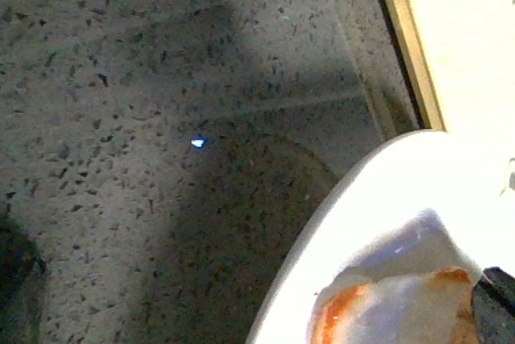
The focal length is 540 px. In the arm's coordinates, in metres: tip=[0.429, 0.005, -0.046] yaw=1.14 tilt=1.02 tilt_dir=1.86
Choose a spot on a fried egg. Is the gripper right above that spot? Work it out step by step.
Fried egg: pixel (379, 333)
Going straight down, the gripper lands at: (249, 285)
Gap right in the picture ≈ 0.064 m
Gap up in the picture ≈ -0.019 m
Picture right, in the arm's axes = (cos(yaw), sin(yaw)) = (cos(1.14), sin(1.14)) = (0.418, 0.909)
Picture up, in the arm's axes = (-sin(yaw), cos(yaw)) = (-0.909, 0.418)
Move = gap right × picture right + gap up × picture up = 0.064 × (0.418, 0.909) + (-0.019) × (-0.909, 0.418) = (0.044, 0.050) m
Target = tip + move = (0.429, 0.005) + (0.044, 0.050) = (0.473, 0.055) m
Length of the move = √(0.044² + 0.050²) = 0.067 m
Lined up (within 0.02 m)? 0.067 ≥ 0.02, so no
